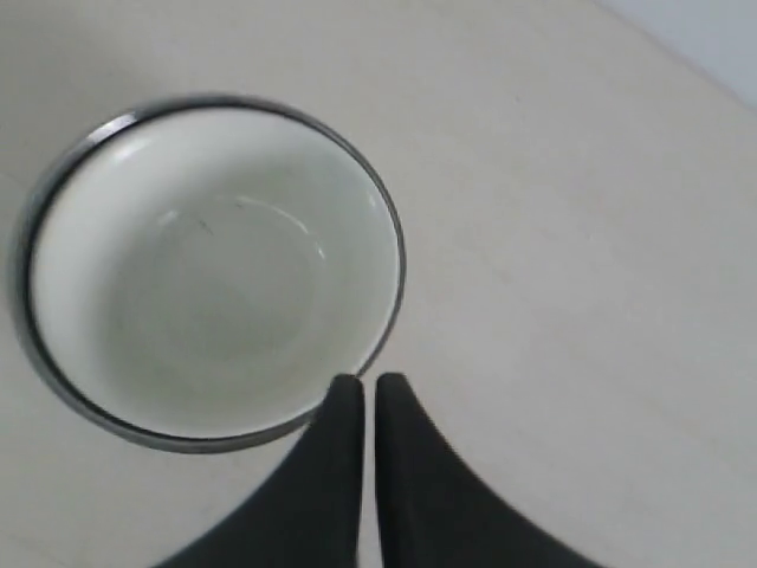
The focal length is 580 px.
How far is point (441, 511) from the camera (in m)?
0.070
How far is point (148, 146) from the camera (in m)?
0.225
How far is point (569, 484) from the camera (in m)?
0.287
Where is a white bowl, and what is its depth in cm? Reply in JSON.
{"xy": [208, 269], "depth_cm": 26.2}
